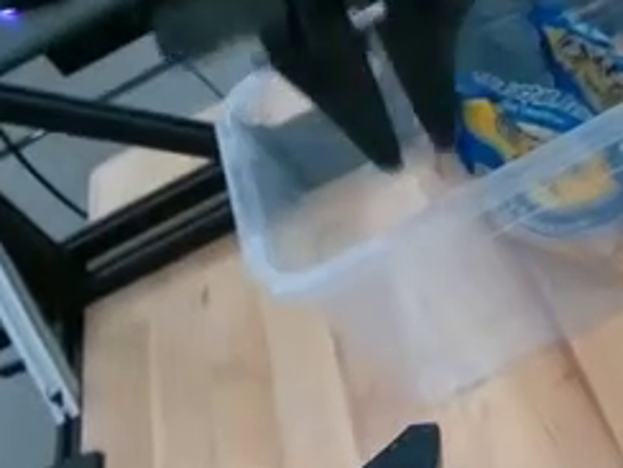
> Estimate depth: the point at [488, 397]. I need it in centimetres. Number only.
46.1
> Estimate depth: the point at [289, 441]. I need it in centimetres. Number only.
51.5
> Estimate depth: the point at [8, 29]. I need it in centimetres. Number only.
99.5
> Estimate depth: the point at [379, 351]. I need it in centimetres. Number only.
42.4
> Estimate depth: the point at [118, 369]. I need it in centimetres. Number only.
64.0
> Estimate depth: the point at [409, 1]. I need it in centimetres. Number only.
38.7
